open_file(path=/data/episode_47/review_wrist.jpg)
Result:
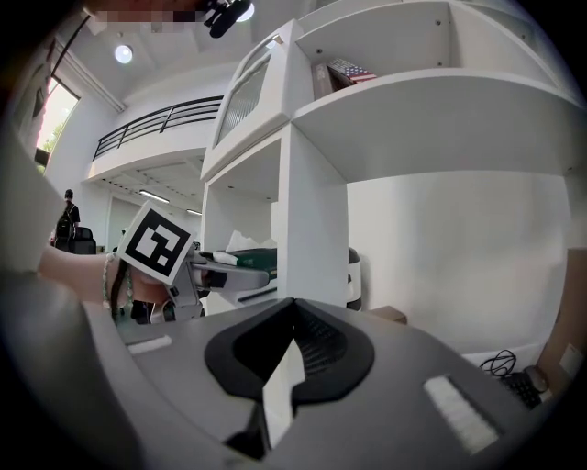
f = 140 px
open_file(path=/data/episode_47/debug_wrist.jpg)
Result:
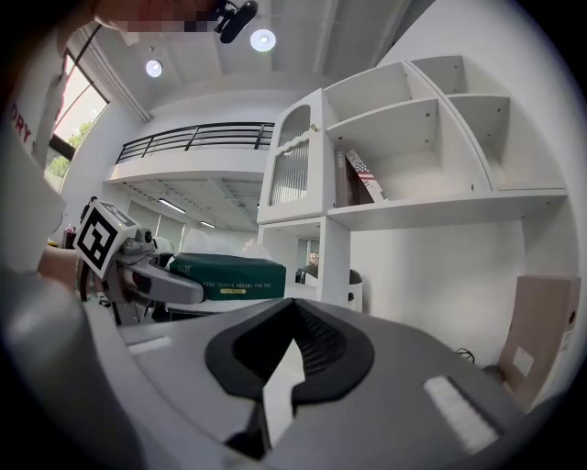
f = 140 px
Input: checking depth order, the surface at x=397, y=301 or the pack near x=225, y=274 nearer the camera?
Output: pack near x=225, y=274
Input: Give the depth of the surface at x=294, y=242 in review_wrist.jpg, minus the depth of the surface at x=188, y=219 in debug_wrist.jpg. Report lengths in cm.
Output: -512.7
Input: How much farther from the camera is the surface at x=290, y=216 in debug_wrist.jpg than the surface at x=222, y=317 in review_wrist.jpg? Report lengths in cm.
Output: 36.4
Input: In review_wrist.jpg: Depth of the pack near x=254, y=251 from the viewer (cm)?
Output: 21.9
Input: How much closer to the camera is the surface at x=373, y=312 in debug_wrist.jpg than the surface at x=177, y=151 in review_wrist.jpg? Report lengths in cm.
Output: 51.3
